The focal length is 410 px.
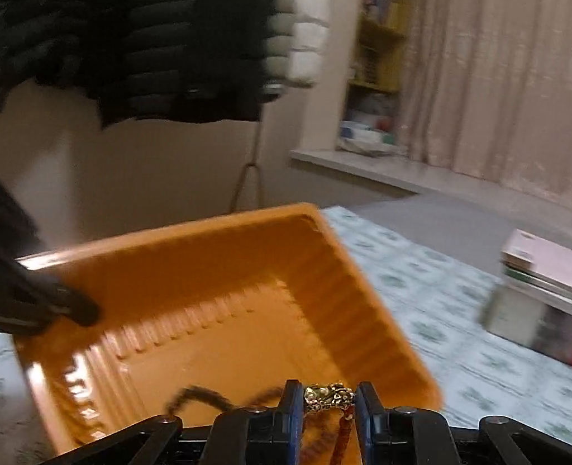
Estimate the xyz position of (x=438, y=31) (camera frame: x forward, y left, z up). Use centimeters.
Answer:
(192.4, -76.6, 109.2)

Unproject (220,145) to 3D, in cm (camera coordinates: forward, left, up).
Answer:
(158.8, 25.4, 34.2)

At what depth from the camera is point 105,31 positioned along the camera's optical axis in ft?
2.921

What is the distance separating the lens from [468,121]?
1887mm

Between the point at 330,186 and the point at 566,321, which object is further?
the point at 330,186

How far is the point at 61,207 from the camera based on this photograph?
1241mm

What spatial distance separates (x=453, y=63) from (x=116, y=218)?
67.79 inches

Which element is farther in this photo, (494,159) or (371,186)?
(494,159)

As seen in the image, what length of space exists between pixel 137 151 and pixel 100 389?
1267 millimetres

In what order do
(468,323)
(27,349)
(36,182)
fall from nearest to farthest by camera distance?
(27,349)
(468,323)
(36,182)

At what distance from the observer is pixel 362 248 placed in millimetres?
675

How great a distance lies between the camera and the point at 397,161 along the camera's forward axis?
1959 mm

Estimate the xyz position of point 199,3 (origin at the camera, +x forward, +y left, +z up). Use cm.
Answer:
(82.7, 20.4, 52.1)

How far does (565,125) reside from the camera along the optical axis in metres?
1.592

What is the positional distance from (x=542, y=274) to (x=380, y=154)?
5.211 ft

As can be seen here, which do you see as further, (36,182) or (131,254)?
(36,182)

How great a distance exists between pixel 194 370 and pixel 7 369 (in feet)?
0.620

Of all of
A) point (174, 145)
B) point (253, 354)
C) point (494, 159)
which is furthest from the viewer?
point (494, 159)

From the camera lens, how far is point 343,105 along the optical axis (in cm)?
184.7

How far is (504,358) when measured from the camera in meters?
0.413

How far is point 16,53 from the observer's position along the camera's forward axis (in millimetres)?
769

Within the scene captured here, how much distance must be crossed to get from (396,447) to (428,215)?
2.918 feet

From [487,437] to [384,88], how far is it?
2320mm
